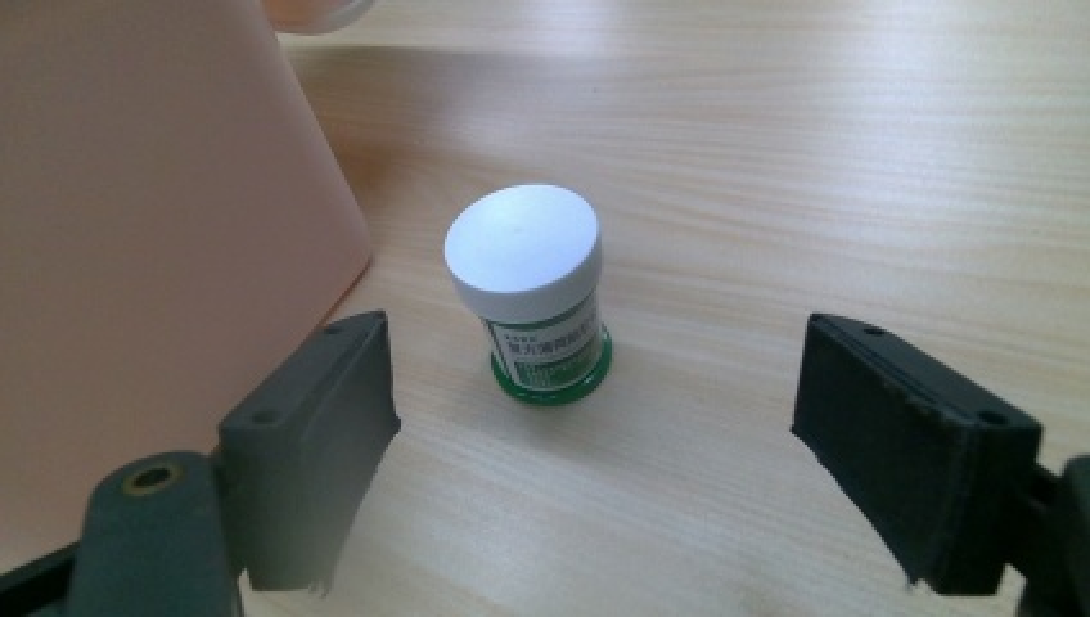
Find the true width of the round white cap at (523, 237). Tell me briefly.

I'd say 1.5 in.

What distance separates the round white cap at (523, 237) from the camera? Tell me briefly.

Approximately 5.5 in.

